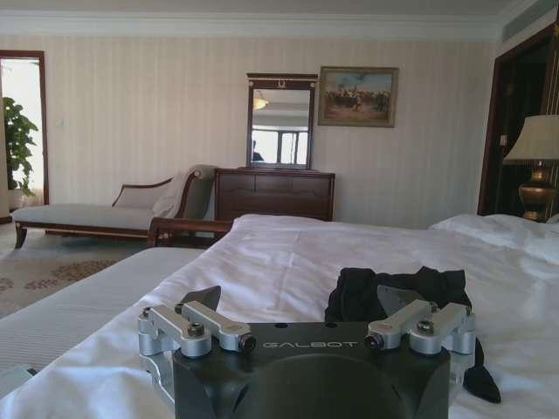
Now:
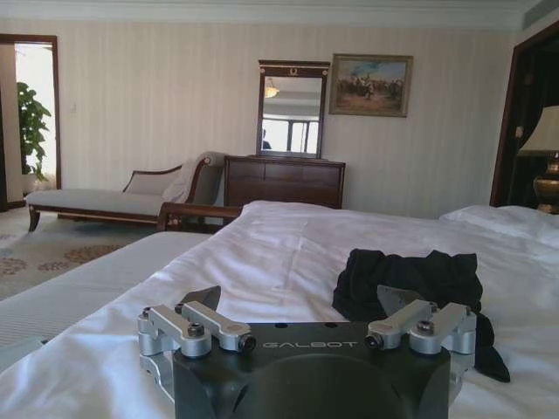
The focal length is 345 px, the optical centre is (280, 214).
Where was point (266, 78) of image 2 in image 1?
[255, 90]
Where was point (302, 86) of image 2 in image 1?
[290, 98]
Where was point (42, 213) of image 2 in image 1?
[29, 229]
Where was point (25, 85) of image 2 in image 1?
[12, 100]
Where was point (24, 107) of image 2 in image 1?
[10, 122]
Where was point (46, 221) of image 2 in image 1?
[33, 237]
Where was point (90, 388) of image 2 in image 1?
out of view
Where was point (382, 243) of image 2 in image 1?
[372, 258]
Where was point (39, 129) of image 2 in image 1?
[26, 144]
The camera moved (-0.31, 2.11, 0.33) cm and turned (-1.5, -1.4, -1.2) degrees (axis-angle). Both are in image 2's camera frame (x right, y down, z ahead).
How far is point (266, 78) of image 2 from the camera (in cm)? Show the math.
In image 1: (255, 90)
Lens distortion: small
Corrected for the turn = (255, 90) rotated by (1.5, 1.4, 1.2) degrees = (266, 79)
Disparity in y = 79 - 78 = 1 px, too small to triangulate
Estimated depth ≈ 354.2 cm
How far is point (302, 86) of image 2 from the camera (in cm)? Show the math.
In image 1: (290, 98)
Lens distortion: small
Corrected for the turn = (290, 98) rotated by (1.5, 1.4, 1.2) degrees = (301, 88)
Disparity in y = 88 - 86 = 2 px, too small to triangulate
Estimated depth ≈ 351.7 cm
